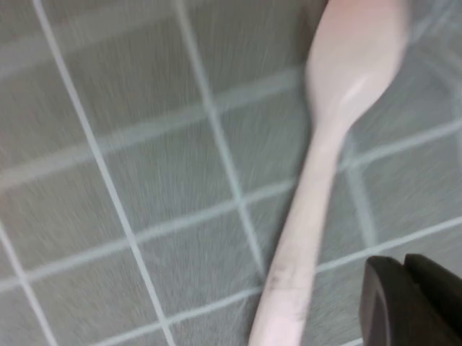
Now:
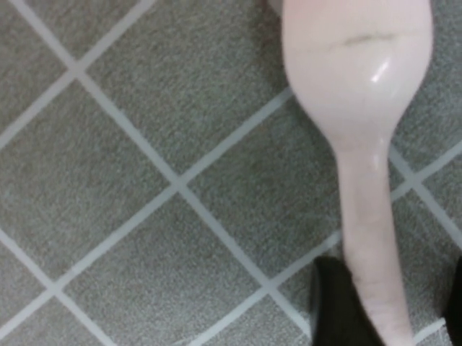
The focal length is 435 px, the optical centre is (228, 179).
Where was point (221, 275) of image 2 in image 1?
[198, 179]
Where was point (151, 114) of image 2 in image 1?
[195, 54]
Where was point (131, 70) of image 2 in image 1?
[194, 21]
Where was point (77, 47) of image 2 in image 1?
out of view
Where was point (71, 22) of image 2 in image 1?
out of view
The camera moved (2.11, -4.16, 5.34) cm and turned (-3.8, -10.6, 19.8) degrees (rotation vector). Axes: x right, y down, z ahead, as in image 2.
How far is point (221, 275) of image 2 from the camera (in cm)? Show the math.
Match in image 1: (198, 179)
Lens distortion: small
With the camera's turn undone = (198, 179) rotated by (3.8, 10.6, -19.8) degrees = (274, 147)
Shift in y = 147 - 275 = -128 px
Pixels from centre = 147 - 179 = -32 px
Depth = (focal length * move down - pixels from centre * move ahead) / shift = (435 * (-4.16) - (-32) * 5.34) / (-128) = (-1809.6 - (-170.88)) / (-128) = -1638.72 / (-128) = 12.8 cm
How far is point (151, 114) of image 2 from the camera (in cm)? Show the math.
Match in image 1: (195, 54)
Lens distortion: small
With the camera's turn undone = (195, 54) rotated by (3.8, 10.6, -19.8) degrees = (228, 29)
Shift in y = 29 - 114 = -85 px
Pixels from centre = 29 - 179 = -150 px
Depth = (focal length * move down - pixels from centre * move ahead) / shift = (435 * (-4.16) - (-150) * 5.34) / (-85) = (-1809.6 - (-801)) / (-85) = -1008.6 / (-85) = 11.9 cm
